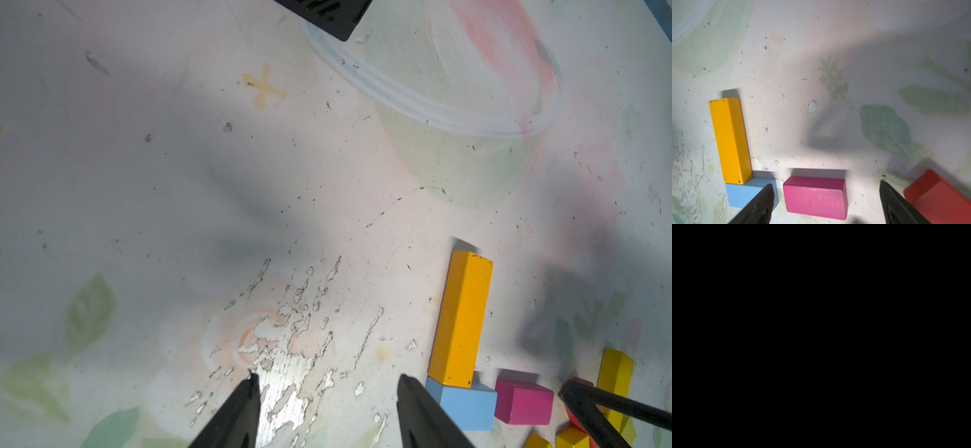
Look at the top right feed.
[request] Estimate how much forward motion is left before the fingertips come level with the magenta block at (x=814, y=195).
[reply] 1.0 centimeters.
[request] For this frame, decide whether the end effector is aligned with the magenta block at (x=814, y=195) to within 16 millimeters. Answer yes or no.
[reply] No.
